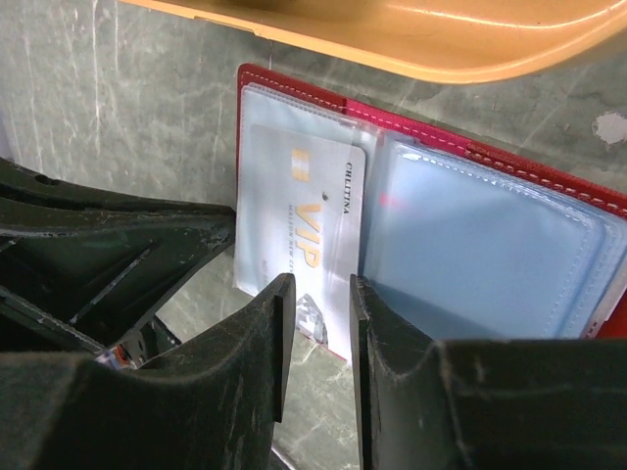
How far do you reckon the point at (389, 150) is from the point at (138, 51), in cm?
17.4 cm
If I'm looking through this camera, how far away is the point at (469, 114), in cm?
11.1 cm
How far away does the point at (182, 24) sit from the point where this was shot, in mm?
195 mm
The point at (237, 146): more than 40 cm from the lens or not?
No
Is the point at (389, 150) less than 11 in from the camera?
Yes
